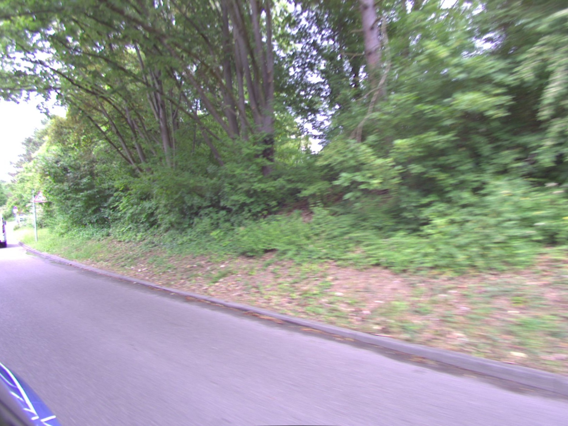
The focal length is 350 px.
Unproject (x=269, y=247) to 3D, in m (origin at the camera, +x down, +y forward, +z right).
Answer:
(0.70, 7.34, -0.28)

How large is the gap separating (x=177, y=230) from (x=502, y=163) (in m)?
9.56

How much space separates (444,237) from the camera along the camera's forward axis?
5.46 m

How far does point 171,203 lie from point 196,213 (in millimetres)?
874

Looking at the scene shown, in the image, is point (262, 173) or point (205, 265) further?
point (262, 173)

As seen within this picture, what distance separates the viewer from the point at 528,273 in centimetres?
436

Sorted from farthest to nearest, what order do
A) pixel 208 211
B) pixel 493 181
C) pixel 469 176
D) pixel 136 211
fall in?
pixel 136 211 > pixel 208 211 > pixel 493 181 > pixel 469 176

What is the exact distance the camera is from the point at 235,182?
11576 mm

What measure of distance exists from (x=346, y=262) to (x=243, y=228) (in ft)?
13.0

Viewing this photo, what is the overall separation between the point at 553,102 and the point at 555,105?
0.88 feet

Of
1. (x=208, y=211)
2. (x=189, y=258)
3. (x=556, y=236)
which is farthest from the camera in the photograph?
(x=208, y=211)

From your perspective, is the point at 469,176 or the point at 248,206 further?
the point at 248,206

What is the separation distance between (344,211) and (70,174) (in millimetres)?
14915

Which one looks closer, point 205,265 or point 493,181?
point 493,181

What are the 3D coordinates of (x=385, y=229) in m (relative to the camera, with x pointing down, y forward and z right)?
(0.29, 6.24, 1.81)

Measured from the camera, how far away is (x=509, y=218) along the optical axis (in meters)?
4.75

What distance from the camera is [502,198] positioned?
5319mm

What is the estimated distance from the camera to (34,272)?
11.5m

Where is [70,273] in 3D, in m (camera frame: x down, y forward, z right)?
(1.79, 11.03, -6.43)

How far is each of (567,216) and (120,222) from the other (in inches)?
659

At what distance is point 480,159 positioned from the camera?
19.4ft

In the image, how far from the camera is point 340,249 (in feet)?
20.8

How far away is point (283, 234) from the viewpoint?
7.74 m
